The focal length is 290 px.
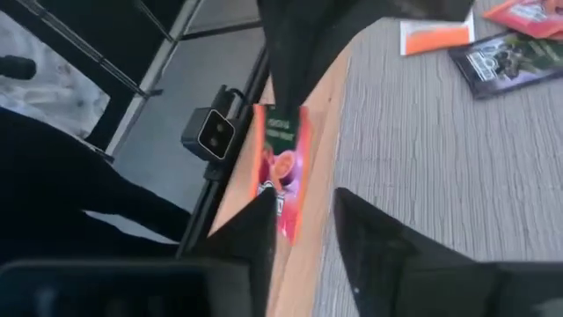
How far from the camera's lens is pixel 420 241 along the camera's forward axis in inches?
2.51

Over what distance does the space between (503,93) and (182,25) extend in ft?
8.415

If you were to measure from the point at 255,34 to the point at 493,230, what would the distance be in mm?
1974

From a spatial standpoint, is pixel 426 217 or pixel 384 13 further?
pixel 426 217

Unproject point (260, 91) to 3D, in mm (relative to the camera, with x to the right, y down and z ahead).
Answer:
(-25, -88, 370)

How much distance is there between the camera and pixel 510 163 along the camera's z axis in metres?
0.212

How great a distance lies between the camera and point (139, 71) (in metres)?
2.130

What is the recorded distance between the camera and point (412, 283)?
0.059 m

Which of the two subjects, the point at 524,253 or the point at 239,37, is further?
the point at 239,37

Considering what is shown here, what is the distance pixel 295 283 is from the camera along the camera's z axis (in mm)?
236

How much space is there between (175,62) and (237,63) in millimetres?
656

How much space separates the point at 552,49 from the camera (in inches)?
9.39

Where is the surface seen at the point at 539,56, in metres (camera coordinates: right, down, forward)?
(0.221, -0.087, 0.240)

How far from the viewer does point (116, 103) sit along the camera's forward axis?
197.3 centimetres

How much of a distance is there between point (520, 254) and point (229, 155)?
0.869 feet

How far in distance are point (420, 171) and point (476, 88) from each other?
9.3 cm

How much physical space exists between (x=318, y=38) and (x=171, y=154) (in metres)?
1.688

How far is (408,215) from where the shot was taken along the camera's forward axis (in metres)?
0.224

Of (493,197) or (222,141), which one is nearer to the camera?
(493,197)

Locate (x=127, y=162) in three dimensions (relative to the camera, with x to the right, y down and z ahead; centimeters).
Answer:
(-99.5, 2.2, 184.1)

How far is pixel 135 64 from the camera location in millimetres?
2099

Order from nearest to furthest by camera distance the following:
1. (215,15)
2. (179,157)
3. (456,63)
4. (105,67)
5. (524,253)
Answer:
(524,253) → (456,63) → (179,157) → (105,67) → (215,15)

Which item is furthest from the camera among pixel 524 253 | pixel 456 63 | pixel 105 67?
pixel 105 67
